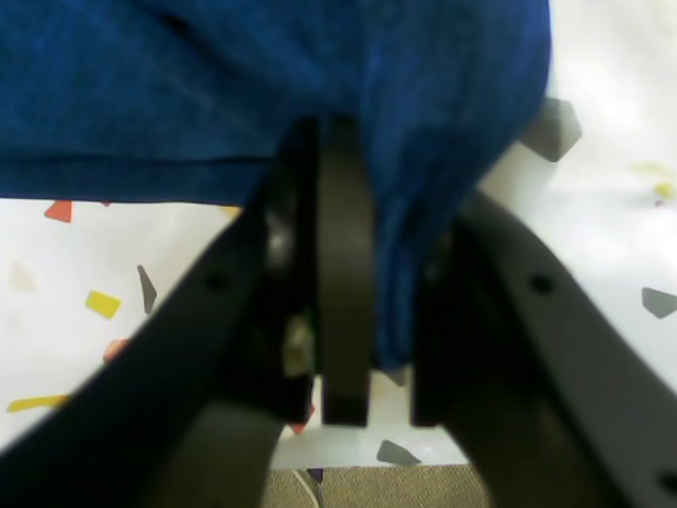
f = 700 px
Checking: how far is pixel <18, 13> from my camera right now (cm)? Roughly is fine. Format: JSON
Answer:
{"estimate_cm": 15}
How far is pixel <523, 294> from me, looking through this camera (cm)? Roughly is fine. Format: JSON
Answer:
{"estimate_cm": 8}
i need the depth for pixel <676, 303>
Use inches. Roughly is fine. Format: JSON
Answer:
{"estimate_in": 6}
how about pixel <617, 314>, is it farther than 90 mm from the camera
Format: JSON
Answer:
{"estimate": true}
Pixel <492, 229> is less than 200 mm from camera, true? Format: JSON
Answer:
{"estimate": true}
